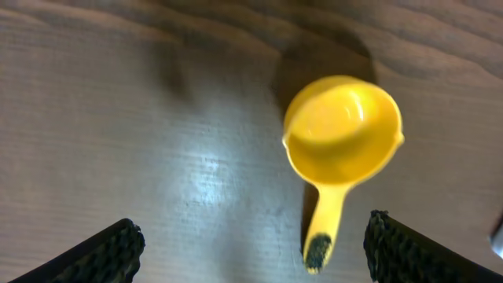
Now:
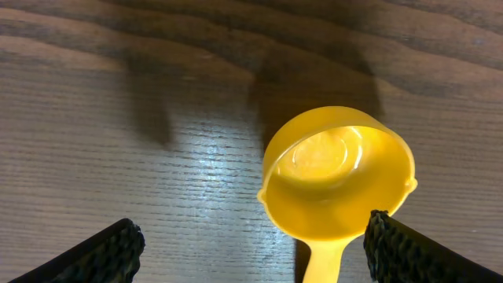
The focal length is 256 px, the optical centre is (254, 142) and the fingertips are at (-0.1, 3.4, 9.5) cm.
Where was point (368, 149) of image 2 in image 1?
[366, 115]
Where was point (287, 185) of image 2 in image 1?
[301, 144]
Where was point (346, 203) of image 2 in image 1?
[346, 159]
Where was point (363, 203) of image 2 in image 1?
[360, 158]
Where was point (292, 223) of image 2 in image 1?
[305, 170]
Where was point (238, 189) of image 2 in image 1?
[259, 147]
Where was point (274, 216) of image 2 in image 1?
[293, 160]
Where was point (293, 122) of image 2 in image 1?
[309, 86]
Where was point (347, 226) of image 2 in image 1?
[348, 176]
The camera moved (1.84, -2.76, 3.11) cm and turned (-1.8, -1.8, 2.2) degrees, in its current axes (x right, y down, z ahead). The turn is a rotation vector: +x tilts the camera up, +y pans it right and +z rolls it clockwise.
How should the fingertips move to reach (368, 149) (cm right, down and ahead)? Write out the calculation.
Same point in image 1: (366, 115)
Lens distortion: small
Without the rotation = (366, 115) rotated by (1.8, 1.8, -2.2) degrees = (375, 102)
Parallax in y = 102 − 149 = -47 px
Pixels from centre = 102 − 142 = -40 px
Depth = (focal length × move down − pixels from centre × move ahead) / parallax = (256 × (-2.76) − (-40) × 3.11) / (-47) = (-706.56 − (-124.4)) / (-47) = -582.16 / (-47) = 12.4 cm
Right of the camera = (x − centre x) × depth / focal length = (368 − 254) × 12.4 / 256 = 5.5 cm
Down from the camera = (y − centre y) × depth / focal length = (149 − 142) × 12.4 / 256 = 0.3 cm
Offset = (right, down, depth) − fingertips = (5.5, 0.3, 12.4) − (-0.1, 3.4, 9.5) = (5.6, -3.1, 2.9) cm
Between the fingers? no
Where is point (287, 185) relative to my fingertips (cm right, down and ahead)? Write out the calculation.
Same point in image 1: (301, 144)
Lens distortion: small
Without the rotation = (301, 144) rotated by (1.8, 1.8, -2.2) degrees = (309, 134)
Parallax in y = 134 − 185 = -51 px
Pixels from centre = 134 − 142 = -8 px
Depth = (focal length × move down − pixels from centre × move ahead) / parallax = (256 × (-2.76) − (-8) × 3.11) / (-51) = (-706.56 − (-24.88)) / (-51) = -681.68 / (-51) = 13.4 cm
Right of the camera = (x − centre x) × depth / focal length = (287 − 254) × 13.4 / 256 = 1.7 cm
Down from the camera = (y − centre y) × depth / focal length = (185 − 142) × 13.4 / 256 = 2.3 cm
Offset = (right, down, depth) − fingertips = (1.7, 2.3, 13.4) − (-0.1, 3.4, 9.5) = (1.8, -1.1, 3.9) cm
Between the fingers? no
